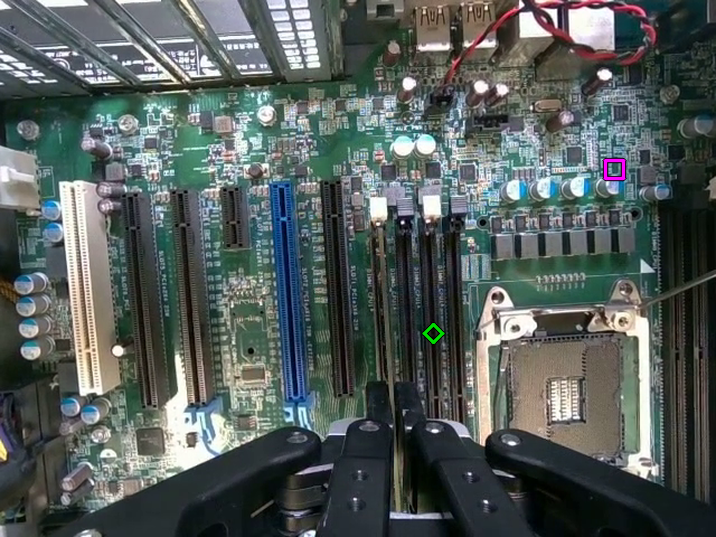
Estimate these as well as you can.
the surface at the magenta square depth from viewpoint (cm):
18.8
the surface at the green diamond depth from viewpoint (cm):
18.9
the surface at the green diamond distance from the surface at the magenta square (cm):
10.5
